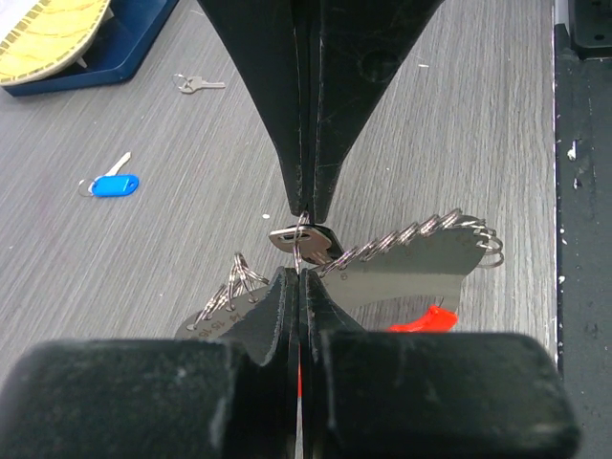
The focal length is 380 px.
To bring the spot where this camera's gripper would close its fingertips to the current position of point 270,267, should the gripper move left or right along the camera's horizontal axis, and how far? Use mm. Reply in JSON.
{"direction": "left", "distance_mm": 22}

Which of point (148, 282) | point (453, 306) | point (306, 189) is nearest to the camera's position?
point (306, 189)

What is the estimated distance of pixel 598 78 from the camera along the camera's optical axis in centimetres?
26.4

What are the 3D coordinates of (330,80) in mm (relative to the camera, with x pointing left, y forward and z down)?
(-5, 84, -34)

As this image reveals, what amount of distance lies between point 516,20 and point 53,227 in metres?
0.447

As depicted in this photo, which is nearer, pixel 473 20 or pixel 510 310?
pixel 510 310

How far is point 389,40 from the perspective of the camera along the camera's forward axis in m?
0.072

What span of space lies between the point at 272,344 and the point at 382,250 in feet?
0.328

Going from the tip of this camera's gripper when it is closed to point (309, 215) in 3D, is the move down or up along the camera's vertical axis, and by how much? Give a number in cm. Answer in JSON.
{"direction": "up", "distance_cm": 2.4}

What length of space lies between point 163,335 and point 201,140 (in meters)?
0.178

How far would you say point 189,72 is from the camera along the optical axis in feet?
1.326

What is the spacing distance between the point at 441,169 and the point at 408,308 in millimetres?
103

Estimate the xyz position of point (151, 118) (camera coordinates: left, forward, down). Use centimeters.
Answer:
(15.9, 38.3, -11.6)

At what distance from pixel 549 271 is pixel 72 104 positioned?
50.2cm

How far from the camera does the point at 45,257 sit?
0.325 m

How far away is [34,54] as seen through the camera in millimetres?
492

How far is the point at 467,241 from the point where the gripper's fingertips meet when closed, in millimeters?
79

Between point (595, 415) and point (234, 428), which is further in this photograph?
point (595, 415)

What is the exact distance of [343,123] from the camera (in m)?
0.097

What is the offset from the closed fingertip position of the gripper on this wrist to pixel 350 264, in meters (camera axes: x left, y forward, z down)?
(-0.022, 0.015, -0.004)

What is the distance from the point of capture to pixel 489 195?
24.3 cm

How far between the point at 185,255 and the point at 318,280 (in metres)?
0.183

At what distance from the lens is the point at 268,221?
28.0 centimetres

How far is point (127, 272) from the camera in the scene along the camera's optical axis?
11.51 inches

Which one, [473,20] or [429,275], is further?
[473,20]

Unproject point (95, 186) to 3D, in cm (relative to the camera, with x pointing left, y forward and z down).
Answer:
(19.7, 34.7, -4.2)

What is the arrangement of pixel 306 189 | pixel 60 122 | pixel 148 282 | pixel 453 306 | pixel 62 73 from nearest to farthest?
pixel 306 189 → pixel 453 306 → pixel 148 282 → pixel 60 122 → pixel 62 73
